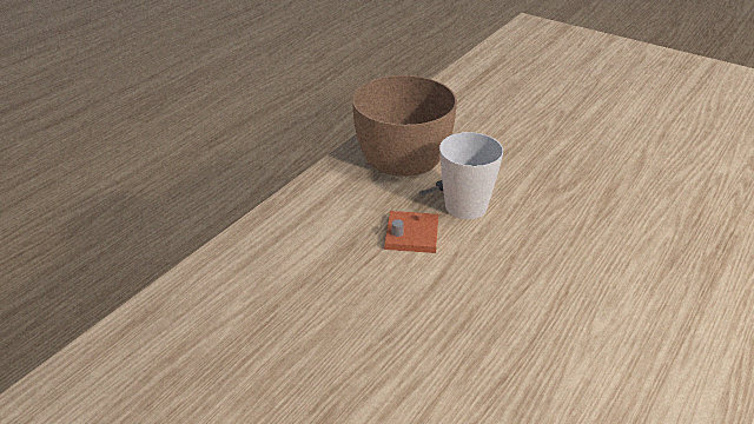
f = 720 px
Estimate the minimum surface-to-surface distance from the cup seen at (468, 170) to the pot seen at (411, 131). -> Approximately 38 mm.
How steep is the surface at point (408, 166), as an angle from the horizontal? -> Approximately 71 deg.
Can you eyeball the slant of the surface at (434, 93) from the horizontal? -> Approximately 88 deg.
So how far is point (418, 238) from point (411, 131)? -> Approximately 156 mm.
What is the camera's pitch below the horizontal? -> Approximately 37 deg.
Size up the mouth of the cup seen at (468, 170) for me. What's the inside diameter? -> Approximately 79 mm.
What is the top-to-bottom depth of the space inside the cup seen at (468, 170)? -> Approximately 90 mm.
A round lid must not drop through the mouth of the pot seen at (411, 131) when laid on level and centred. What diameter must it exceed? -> Approximately 143 mm.
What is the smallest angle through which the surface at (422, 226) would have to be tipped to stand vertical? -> Approximately 89 deg.
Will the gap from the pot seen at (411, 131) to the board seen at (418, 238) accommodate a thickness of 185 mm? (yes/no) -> No.
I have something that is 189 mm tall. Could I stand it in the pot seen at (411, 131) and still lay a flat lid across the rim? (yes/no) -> No.
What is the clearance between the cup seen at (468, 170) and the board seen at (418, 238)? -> Approximately 20 mm.
